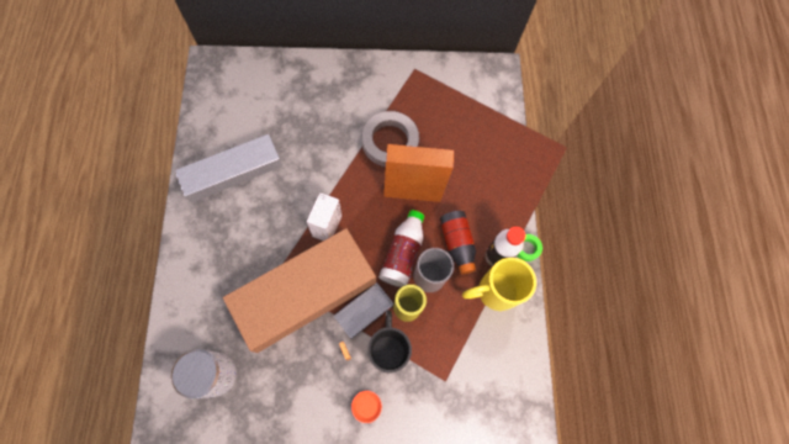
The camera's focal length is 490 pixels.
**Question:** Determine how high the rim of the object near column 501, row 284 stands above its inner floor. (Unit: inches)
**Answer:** 3.9 in

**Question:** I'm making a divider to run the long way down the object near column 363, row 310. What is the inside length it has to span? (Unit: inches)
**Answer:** 3.8 in

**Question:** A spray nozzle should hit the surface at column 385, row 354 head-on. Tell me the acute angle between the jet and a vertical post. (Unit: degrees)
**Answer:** 0 deg

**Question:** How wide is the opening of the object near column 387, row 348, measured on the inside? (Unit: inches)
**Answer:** 2.5 in

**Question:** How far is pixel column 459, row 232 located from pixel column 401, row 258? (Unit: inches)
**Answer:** 4.7 in

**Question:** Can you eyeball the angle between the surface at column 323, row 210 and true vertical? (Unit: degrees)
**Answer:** 90 deg

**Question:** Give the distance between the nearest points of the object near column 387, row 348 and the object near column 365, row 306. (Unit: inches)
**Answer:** 0.6 in

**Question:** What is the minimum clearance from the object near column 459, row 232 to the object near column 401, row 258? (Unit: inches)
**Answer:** 1.2 in

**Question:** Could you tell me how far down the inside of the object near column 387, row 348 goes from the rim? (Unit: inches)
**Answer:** 3.3 in

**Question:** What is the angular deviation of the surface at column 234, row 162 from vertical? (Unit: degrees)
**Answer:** 90 deg

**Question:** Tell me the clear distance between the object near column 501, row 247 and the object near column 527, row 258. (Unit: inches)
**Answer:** 0.5 in

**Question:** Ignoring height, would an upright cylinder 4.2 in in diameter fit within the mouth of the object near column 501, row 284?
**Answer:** no

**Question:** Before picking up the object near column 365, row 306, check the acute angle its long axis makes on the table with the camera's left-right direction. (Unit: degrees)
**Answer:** 39 deg

